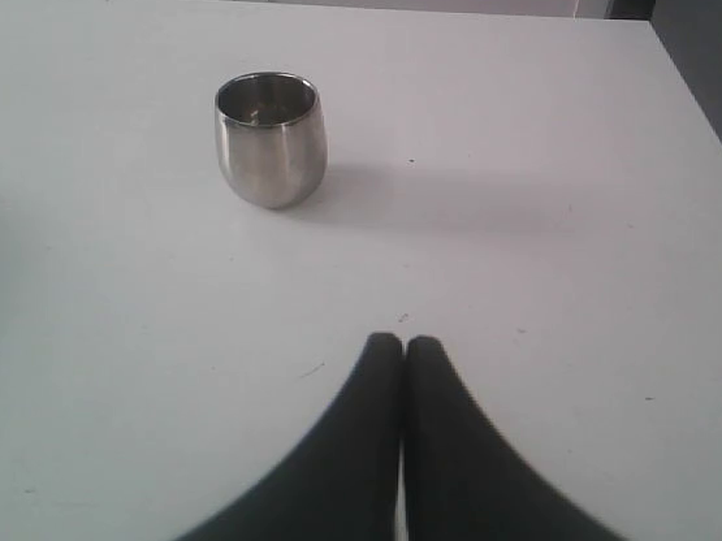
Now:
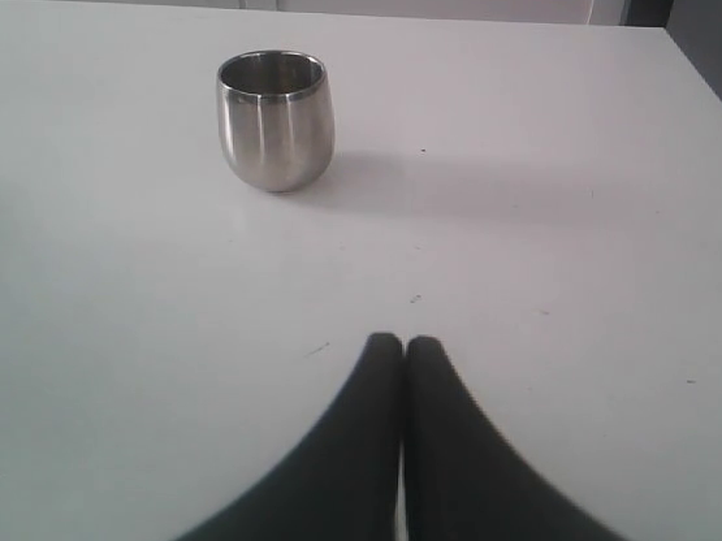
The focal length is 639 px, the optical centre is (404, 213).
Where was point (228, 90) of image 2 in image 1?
[225, 118]
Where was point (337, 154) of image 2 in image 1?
[330, 167]
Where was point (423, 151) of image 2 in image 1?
[412, 162]
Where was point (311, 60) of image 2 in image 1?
[304, 83]
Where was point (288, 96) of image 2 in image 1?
[283, 125]
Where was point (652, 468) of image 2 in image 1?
[612, 480]
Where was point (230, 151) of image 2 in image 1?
[229, 172]
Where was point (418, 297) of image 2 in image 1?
[406, 315]
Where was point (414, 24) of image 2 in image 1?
[404, 19]
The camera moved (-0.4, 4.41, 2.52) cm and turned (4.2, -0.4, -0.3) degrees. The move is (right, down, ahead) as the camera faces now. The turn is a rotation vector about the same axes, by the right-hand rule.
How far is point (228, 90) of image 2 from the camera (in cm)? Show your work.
Match in image 1: (225, 118)
Lens distortion: small
Corrected for the turn = (225, 118) rotated by (-4.2, 0.4, 0.3) degrees = (232, 165)
Parallax in y = 165 - 90 = 75 px
Pixels from centre = 165 - 213 = -48 px
Depth = (focal length · move down - pixels from centre · move ahead) / parallax = (639 · 4.41 - (-48) · 2.52) / 75 = (2817.99 - (-120.96)) / 75 = 2938.95 / 75 = 39.2 cm
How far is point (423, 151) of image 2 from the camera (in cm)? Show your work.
Match in image 1: (412, 162)
Lens distortion: small
Corrected for the turn = (412, 162) rotated by (-4.2, 0.4, 0.3) degrees = (417, 209)
Parallax in y = 209 - 151 = 58 px
Pixels from centre = 209 - 213 = -4 px
Depth = (focal length · move down - pixels from centre · move ahead) / parallax = (639 · 4.41 - (-4) · 2.52) / 58 = (2817.99 - (-10.08)) / 58 = 2828.07 / 58 = 48.8 cm
